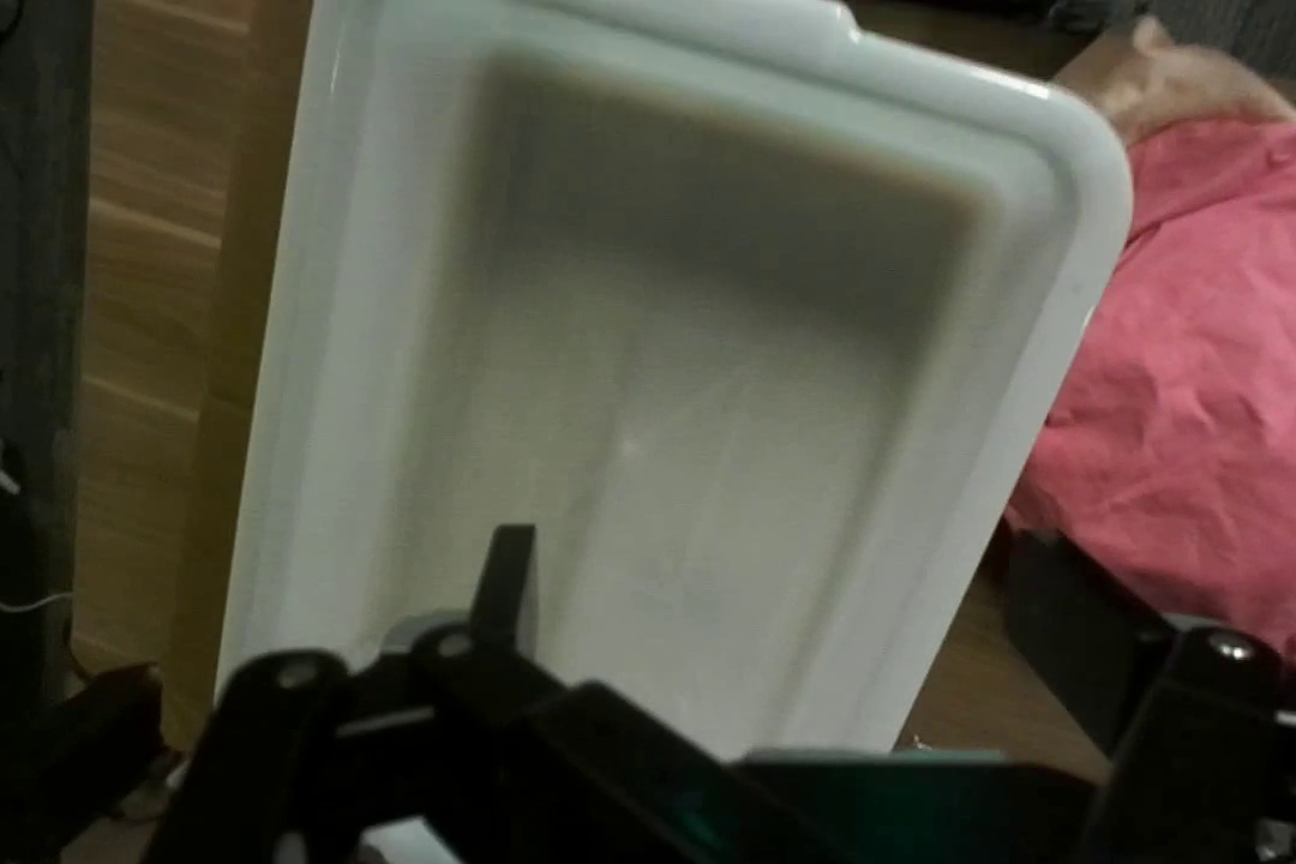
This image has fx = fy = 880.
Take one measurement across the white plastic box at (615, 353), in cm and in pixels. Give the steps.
Physical size ≈ 27.4 cm
Edge pixels: (272, 301), (1042, 419)
Size in the image = √((1042 - 272)² + (419 - 301)²) = 779 px
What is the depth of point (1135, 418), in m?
0.55
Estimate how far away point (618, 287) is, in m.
0.39
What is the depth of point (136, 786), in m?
0.88
